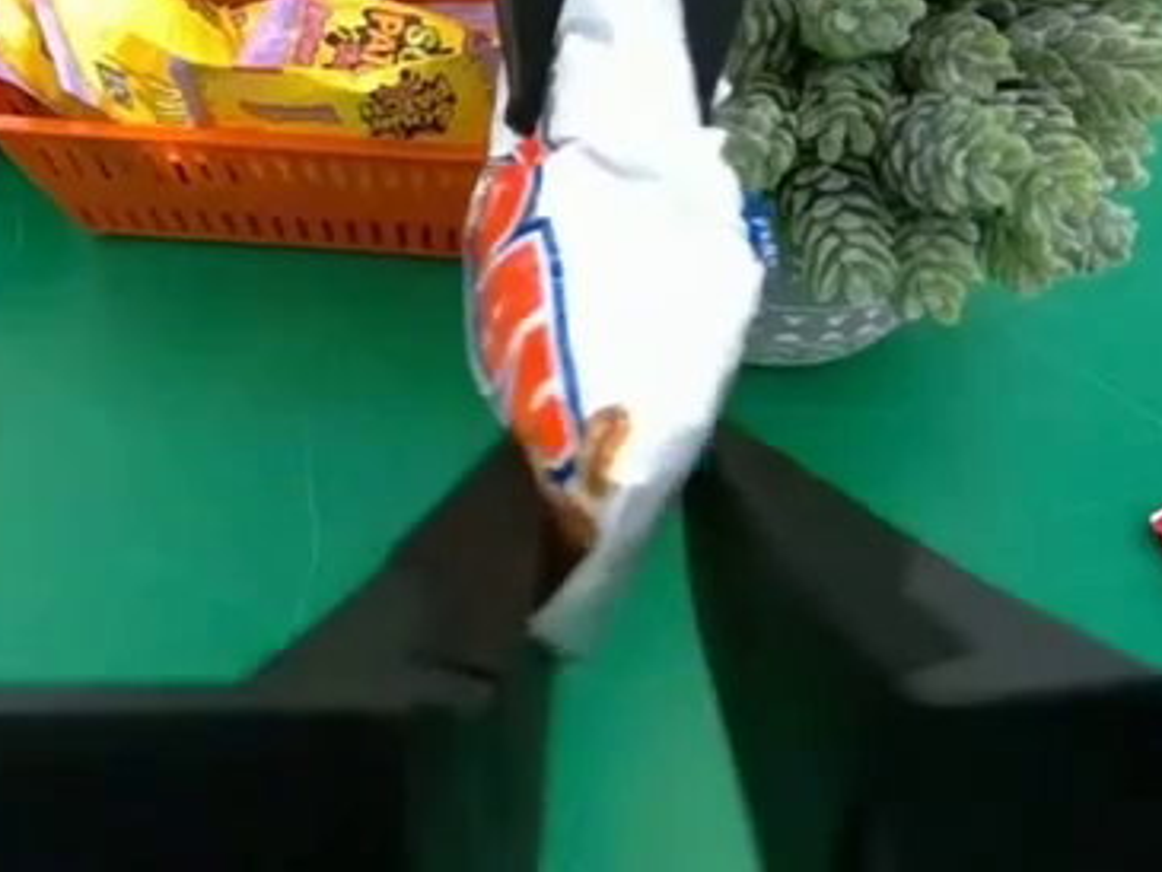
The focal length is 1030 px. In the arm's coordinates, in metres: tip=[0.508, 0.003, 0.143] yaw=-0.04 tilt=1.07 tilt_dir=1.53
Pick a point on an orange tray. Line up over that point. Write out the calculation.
Orange tray: pixel (183, 163)
Going straight down, the gripper lands at: (606, 475)
Offset right in the picture ≈ -0.094 m
Offset up in the picture ≈ 0.140 m
Picture right, in the arm's axes = (cos(yaw), sin(yaw)) = (cos(-0.04), sin(-0.04)) = (0.999, -0.040)
Picture up, in the arm's axes = (-sin(yaw), cos(yaw)) = (0.040, 0.999)
Move = offset right × picture right + offset up × picture up = -0.094 × (0.999, -0.040) + 0.140 × (0.040, 0.999) = (-0.088, 0.144) m
Target = tip + move = (0.508, 0.003) + (-0.088, 0.144) = (0.420, 0.147) m
Distance to move = √((-0.088)² + 0.144²) = 0.169 m
Lined up to begin with (within 0.02 m)? 0.169 ≥ 0.02, so no
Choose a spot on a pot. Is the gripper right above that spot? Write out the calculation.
Pot: pixel (943, 52)
Going straight down, the gripper lands at: (606, 475)
Offset right in the picture ≈ 0.070 m
Offset up in the picture ≈ 0.101 m
Picture right, in the arm's axes = (cos(yaw), sin(yaw)) = (cos(-0.04), sin(-0.04)) = (0.999, -0.040)
Picture up, in the arm's axes = (-sin(yaw), cos(yaw)) = (0.040, 0.999)
Move = offset right × picture right + offset up × picture up = 0.070 × (0.999, -0.040) + 0.101 × (0.040, 0.999) = (0.074, 0.098) m
Target = tip + move = (0.508, 0.003) + (0.074, 0.098) = (0.582, 0.101) m
Distance to move = √(0.074² + 0.098²) = 0.123 m
Lined up (within 0.02 m)? 0.123 ≥ 0.02, so no
